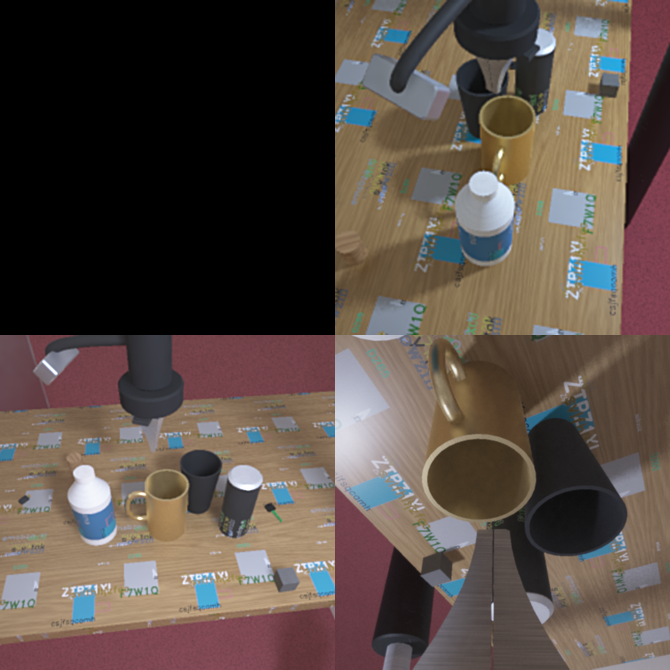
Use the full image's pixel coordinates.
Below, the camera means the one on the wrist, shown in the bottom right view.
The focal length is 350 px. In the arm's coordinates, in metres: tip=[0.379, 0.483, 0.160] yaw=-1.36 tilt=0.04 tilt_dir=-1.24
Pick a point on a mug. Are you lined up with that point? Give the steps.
Mug: pixel (476, 464)
Going straight down, the gripper lands at: (486, 379)
Gap right in the picture ≈ -0.009 m
Gap up in the picture ≈ -0.053 m
Picture right, in the arm's axes = (cos(yaw), sin(yaw)) = (cos(-1.36), sin(-1.36)) = (0.209, -0.978)
Picture up, in the arm's axes = (-sin(yaw), cos(yaw)) = (0.978, 0.209)
Move = gap right * picture right + gap up * picture up = -0.009 * (0.209, -0.978) + (-0.053) * (0.978, 0.209) = (-0.054, -0.002) m
Goal = tip + move = (0.379, 0.483) + (-0.054, -0.002) = (0.325, 0.481) m
Distance to move = sqrt((-0.054)^2 + (-0.002)^2) = 0.054 m
Lined up (within 0.02 m)? 0.054 >= 0.02, so no
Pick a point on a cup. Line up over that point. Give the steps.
Cup: pixel (573, 509)
Going straight down, the gripper lands at: (486, 379)
Gap right in the picture ≈ 0.072 m
Gap up in the picture ≈ -0.088 m
Picture right, in the arm's axes = (cos(yaw), sin(yaw)) = (cos(-1.36), sin(-1.36)) = (0.209, -0.978)
Picture up, in the arm's axes = (-sin(yaw), cos(yaw)) = (0.978, 0.209)
Move = gap right * picture right + gap up * picture up = 0.072 * (0.209, -0.978) + (-0.088) * (0.978, 0.209) = (-0.071, -0.089) m
Goal = tip + move = (0.379, 0.483) + (-0.071, -0.089) = (0.308, 0.394) m
Distance to move = sqrt((-0.071)^2 + (-0.089)^2) = 0.114 m
Lined up before the move (within 0.02 m)? 0.114 >= 0.02, so no
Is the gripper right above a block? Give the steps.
Block: pixel (436, 569)
Going straight down, the gripper lands at: (486, 379)
Gap right in the picture ≈ -0.061 m
Gap up in the picture ≈ -0.220 m
Picture right, in the arm's axes = (cos(yaw), sin(yaw)) = (cos(-1.36), sin(-1.36)) = (0.209, -0.978)
Picture up, in the arm's axes = (-sin(yaw), cos(yaw)) = (0.978, 0.209)
Move = gap right * picture right + gap up * picture up = -0.061 * (0.209, -0.978) + (-0.220) * (0.978, 0.209) = (-0.228, 0.014) m
Goal = tip + move = (0.379, 0.483) + (-0.228, 0.014) = (0.151, 0.497) m
Distance to move = sqrt((-0.228)^2 + 0.014^2) = 0.228 m
Lined up (within 0.02 m)? 0.228 >= 0.02, so no
